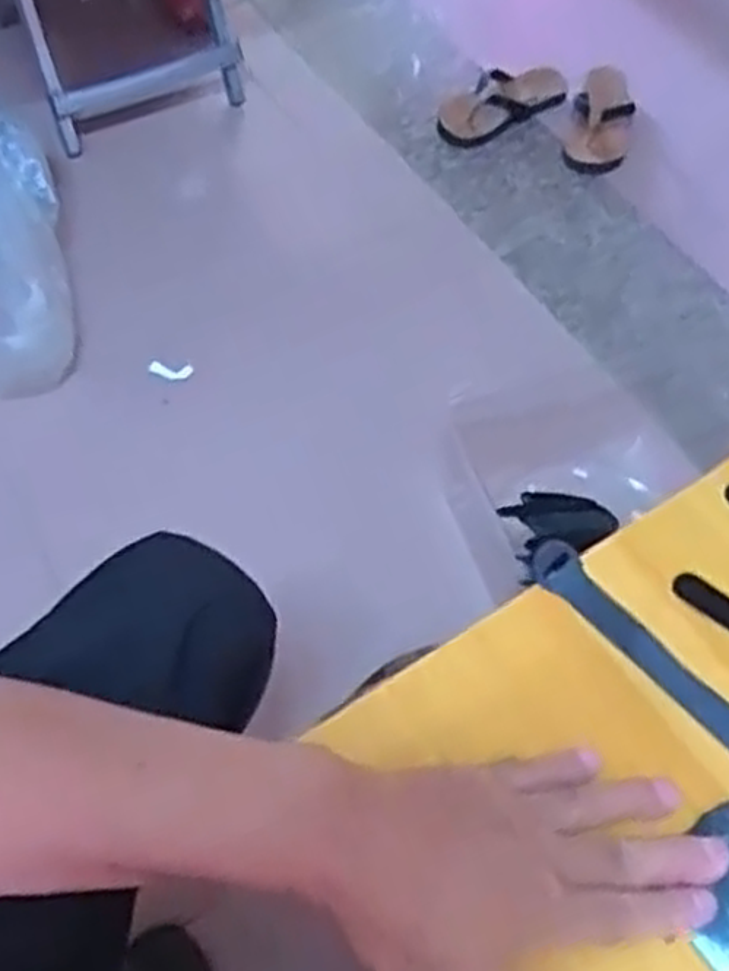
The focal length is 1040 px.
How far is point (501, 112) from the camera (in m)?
1.562
